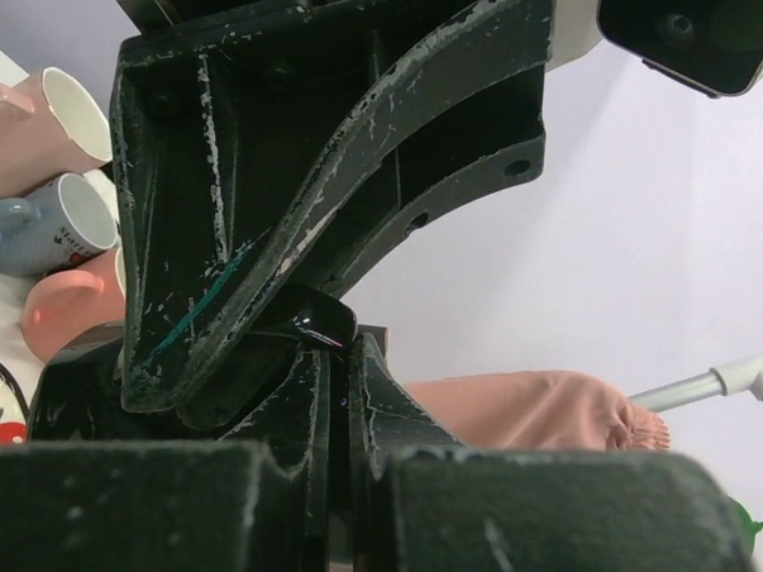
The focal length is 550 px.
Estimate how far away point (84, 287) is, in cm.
40.0
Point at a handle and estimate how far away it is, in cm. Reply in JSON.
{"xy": [9, 213], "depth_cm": 39.4}
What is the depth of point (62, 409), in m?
0.13
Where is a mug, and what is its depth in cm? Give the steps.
Pixel: (32, 127)
Edge pixels: (11, 88), (35, 185)
Span in pixels = √((35 − 11)² + (185 − 88)²) = 100 px
True span ≈ 7.6 cm
Depth = focal length × true span / span in pixels = 550 × 7.6 / 100 = 41.8 cm
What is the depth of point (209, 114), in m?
0.12
